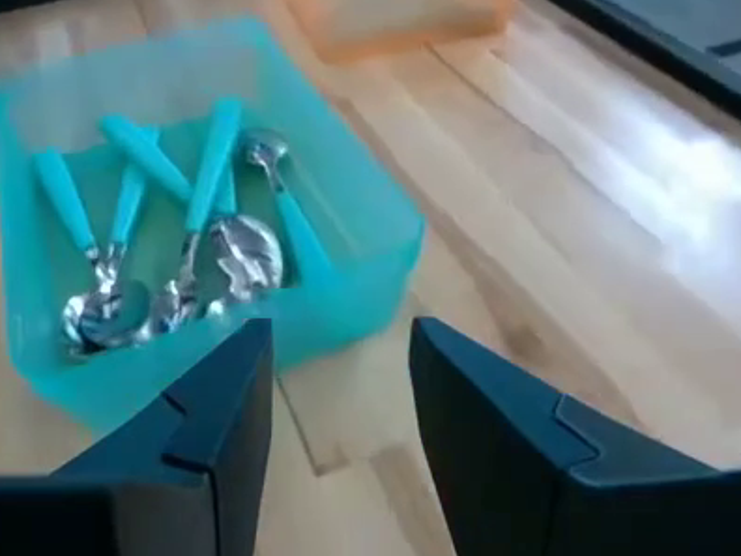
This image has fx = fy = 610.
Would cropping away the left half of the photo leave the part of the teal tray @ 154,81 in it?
No.
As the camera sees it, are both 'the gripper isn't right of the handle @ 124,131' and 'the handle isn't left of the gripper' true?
No.
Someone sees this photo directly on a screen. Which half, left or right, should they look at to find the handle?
Left.
